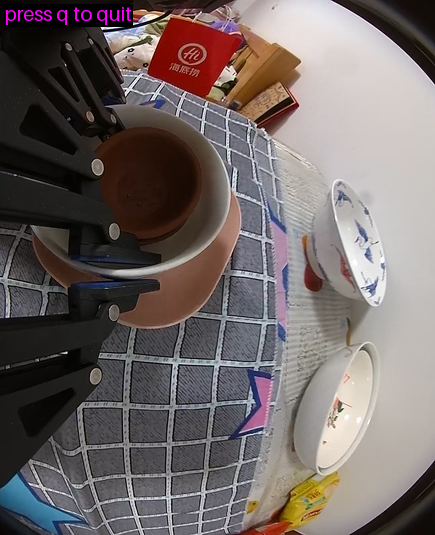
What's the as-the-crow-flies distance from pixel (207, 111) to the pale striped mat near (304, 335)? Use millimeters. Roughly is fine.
341
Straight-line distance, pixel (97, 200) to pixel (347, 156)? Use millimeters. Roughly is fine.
486
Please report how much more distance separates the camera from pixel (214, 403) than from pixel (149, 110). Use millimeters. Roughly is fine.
49
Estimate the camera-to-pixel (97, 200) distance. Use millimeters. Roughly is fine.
66
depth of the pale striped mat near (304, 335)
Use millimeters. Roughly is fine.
233
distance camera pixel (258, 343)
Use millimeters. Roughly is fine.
181
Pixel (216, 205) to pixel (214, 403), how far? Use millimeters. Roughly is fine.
166
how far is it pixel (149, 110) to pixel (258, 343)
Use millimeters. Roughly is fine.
217
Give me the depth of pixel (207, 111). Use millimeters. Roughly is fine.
241
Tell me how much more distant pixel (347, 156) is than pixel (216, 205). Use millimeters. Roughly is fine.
197
